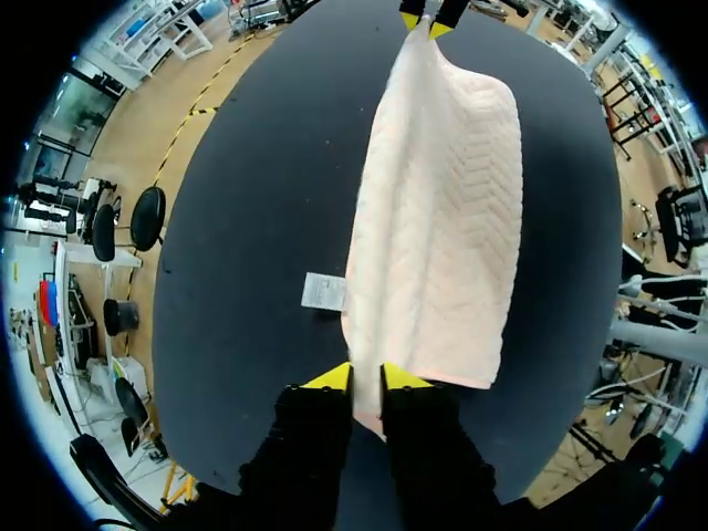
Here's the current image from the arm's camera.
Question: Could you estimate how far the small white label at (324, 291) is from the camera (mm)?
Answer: 222

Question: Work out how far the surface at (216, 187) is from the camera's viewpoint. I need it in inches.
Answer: 9.2

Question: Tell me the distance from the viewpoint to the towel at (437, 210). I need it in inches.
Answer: 6.5

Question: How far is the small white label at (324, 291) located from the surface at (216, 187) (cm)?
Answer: 19.0

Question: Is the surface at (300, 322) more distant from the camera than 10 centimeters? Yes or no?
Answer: yes

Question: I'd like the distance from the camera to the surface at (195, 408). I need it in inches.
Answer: 9.0

